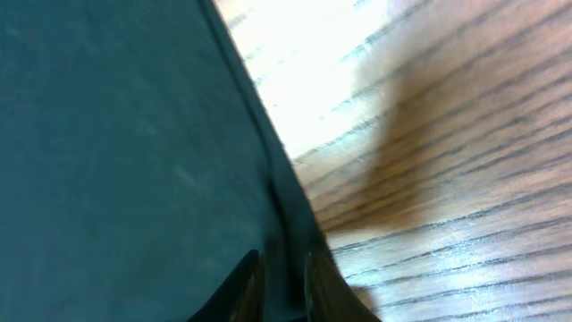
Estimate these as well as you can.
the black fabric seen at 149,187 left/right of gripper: Left.
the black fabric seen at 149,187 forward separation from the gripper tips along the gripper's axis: 3cm.
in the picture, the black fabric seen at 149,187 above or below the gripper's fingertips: Above.
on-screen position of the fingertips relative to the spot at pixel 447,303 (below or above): Above.
